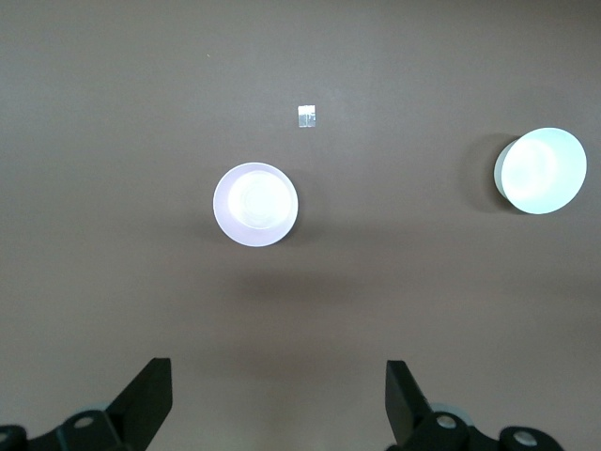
[INFO] depth to the white bowl at (541, 169) (mm): 522
[INFO] depth to the pink bowl at (254, 203) (mm): 542
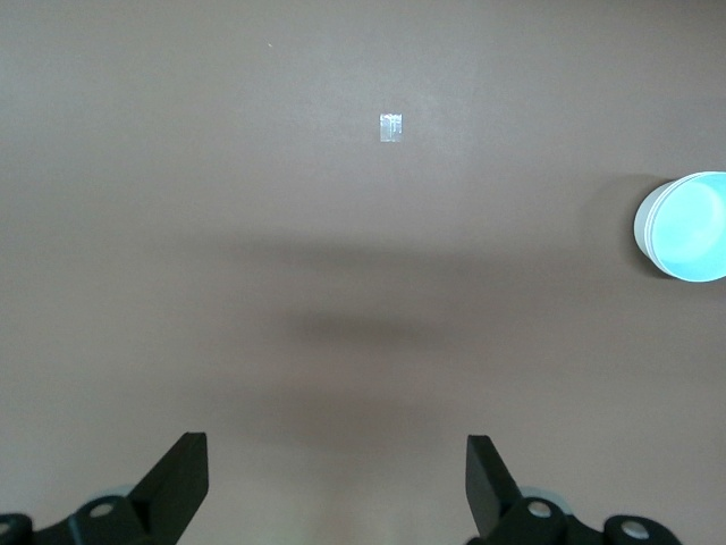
[INFO] depth to pixel (450, 131) (mm): 496
[INFO] depth to pixel (314, 242) (mm): 532
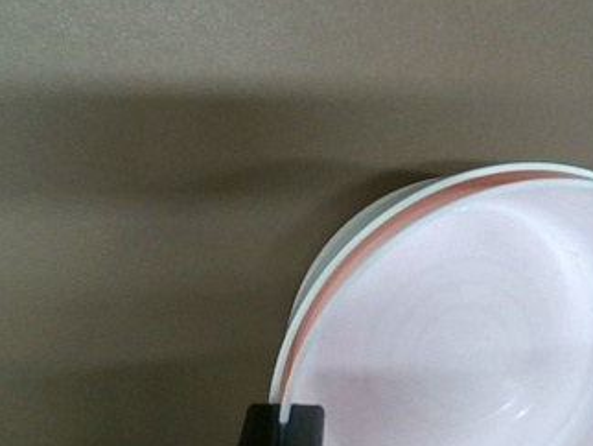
[INFO] depth to the pink bowl at (525, 373) (mm): 202
[INFO] depth to pixel (476, 257) (mm): 193
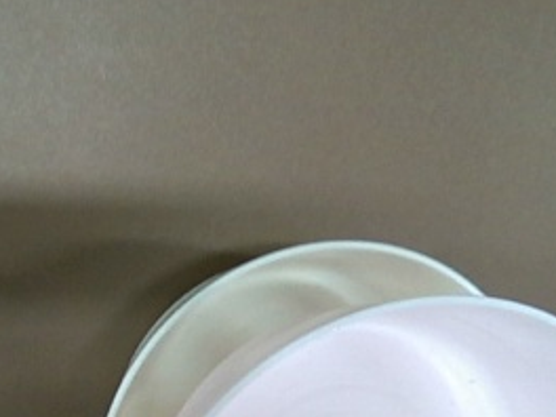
[INFO] depth to the white bowl at (213, 333) (mm): 219
[INFO] depth to pixel (268, 43) (mm): 226
